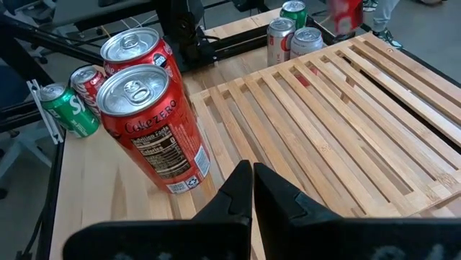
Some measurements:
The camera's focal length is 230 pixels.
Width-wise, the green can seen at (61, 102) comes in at 2.5 inches.
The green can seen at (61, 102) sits 18.8 inches from the camera.
